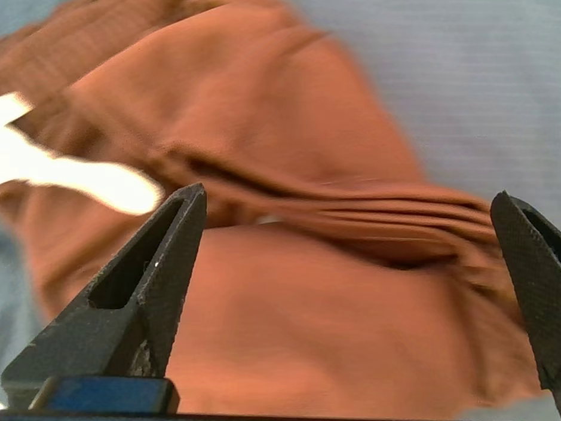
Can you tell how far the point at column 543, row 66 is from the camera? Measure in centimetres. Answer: Depth: 24.4cm.
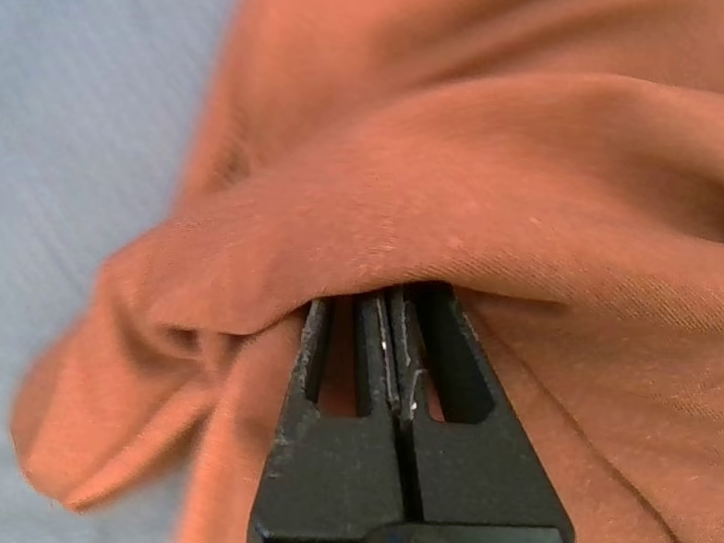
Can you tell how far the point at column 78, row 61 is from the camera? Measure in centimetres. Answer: Depth: 24.9cm.
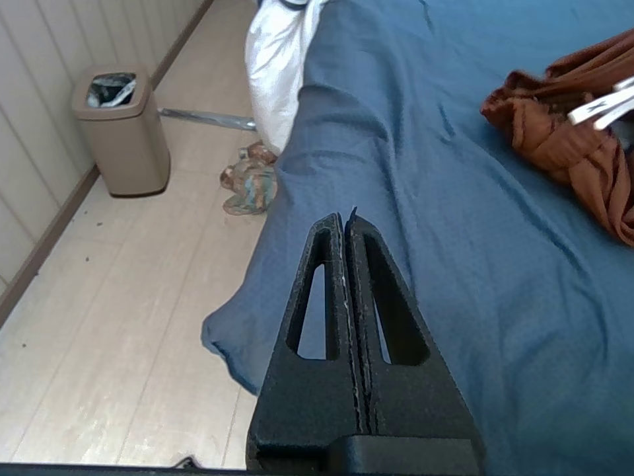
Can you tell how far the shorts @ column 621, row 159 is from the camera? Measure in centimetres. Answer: Depth: 40.0cm.
